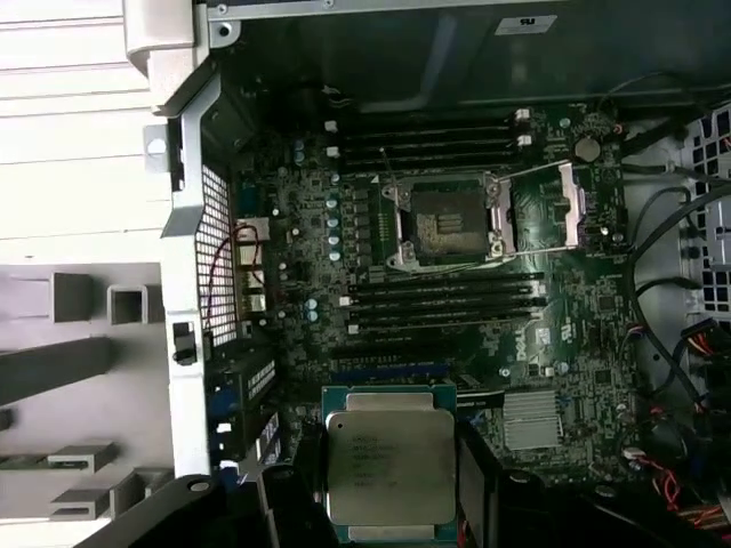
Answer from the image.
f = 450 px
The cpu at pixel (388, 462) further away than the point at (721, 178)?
no

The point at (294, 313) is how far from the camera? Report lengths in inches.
From the viewpoint of this photo, the point at (294, 313) is 14.0 in away.

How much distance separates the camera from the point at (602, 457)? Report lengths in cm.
The camera sees the point at (602, 457) at a depth of 35.5 cm.

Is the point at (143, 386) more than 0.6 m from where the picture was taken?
no

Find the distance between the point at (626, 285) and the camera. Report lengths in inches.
The range from the camera to the point at (626, 285) is 14.1 in.

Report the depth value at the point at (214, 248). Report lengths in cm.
From the viewpoint of this photo, the point at (214, 248) is 26.9 cm away.

